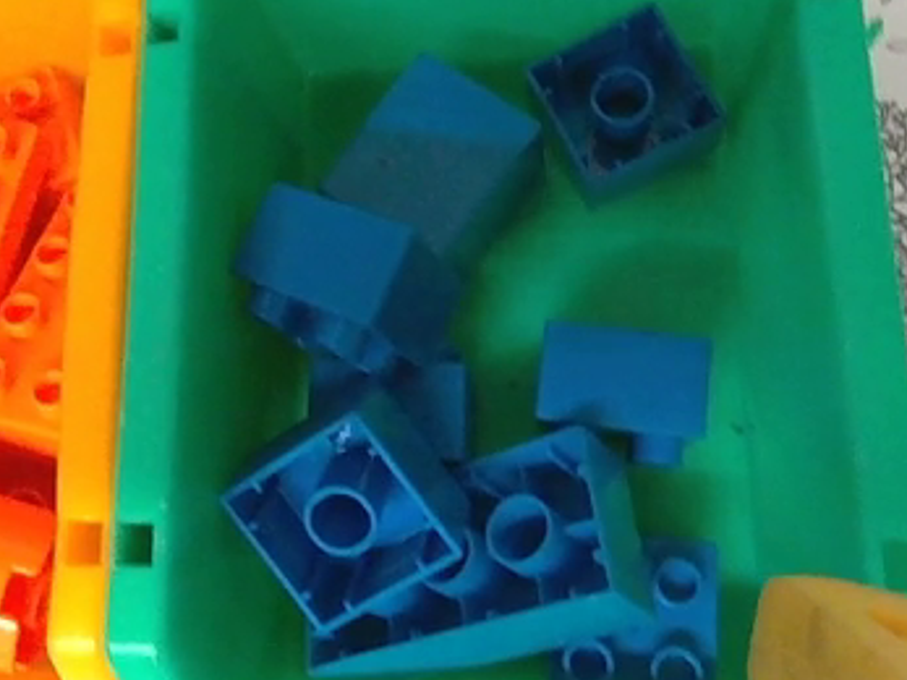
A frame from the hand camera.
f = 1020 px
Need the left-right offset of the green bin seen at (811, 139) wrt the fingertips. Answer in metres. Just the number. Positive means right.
+0.071
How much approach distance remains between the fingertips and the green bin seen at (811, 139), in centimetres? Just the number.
7.8
